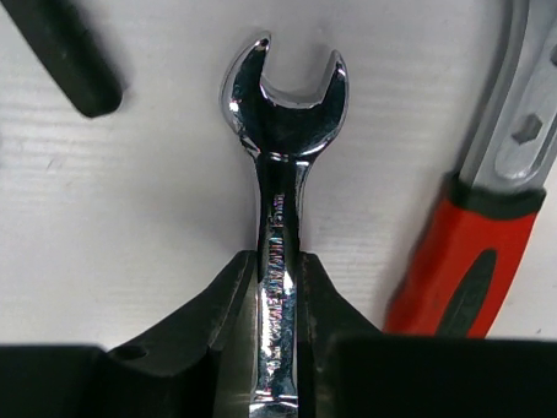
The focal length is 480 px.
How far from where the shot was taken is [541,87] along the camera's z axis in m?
0.121

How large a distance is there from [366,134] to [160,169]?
0.057 m

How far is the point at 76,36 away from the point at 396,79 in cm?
7.6

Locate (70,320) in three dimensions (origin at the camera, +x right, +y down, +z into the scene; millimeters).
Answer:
(-68, 36, 157)

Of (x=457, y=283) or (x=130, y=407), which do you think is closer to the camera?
(x=130, y=407)

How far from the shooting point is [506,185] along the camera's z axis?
0.443 ft

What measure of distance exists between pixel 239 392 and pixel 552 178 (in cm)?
11.4

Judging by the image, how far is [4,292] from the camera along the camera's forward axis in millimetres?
148

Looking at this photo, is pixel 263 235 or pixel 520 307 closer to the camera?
pixel 263 235

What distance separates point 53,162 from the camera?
127mm

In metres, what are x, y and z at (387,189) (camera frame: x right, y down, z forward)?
(0.032, -0.006, 0.142)

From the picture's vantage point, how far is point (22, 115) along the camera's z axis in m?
0.119

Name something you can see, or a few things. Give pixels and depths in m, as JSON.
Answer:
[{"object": "small silver wrench", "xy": [282, 115], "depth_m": 0.119}]

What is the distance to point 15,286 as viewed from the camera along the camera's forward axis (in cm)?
14.8

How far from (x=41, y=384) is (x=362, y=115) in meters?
0.109

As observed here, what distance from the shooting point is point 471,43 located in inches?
4.74

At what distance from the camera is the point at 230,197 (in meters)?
0.138

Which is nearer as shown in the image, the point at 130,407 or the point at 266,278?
the point at 130,407
